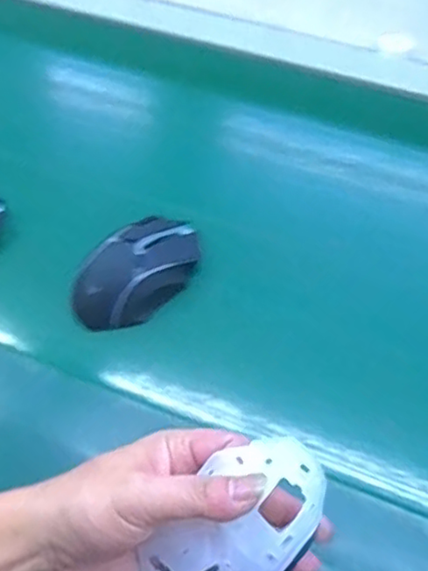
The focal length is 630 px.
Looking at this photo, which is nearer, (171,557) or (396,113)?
(171,557)

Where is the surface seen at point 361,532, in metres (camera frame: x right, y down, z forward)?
(0.094, 0.158, 0.414)

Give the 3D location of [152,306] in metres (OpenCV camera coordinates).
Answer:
(-0.049, 0.017, 0.500)

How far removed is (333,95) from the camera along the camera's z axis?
0.613m

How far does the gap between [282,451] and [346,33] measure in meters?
0.526

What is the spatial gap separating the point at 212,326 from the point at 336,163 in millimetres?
195

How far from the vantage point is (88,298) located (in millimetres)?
495

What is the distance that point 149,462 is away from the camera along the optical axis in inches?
13.51

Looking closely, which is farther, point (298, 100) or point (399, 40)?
point (399, 40)

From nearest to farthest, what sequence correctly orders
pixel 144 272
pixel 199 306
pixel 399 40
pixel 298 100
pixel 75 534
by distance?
pixel 75 534 < pixel 144 272 < pixel 199 306 < pixel 298 100 < pixel 399 40

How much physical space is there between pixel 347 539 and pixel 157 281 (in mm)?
227

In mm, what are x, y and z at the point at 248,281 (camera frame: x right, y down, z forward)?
(30, -4, 564)

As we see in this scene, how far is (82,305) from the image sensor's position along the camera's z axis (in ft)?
1.624

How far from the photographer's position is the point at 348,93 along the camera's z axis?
0.609 meters

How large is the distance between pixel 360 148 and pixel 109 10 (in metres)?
0.342

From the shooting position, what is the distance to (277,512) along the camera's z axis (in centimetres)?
33.1

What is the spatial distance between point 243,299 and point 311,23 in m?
0.361

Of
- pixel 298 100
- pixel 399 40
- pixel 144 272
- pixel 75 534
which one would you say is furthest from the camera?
pixel 399 40

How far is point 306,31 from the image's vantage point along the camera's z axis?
0.717m

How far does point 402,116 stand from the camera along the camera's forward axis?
599mm

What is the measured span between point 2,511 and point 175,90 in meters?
0.505

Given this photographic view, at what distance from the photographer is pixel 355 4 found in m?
0.724

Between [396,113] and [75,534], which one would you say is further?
[396,113]
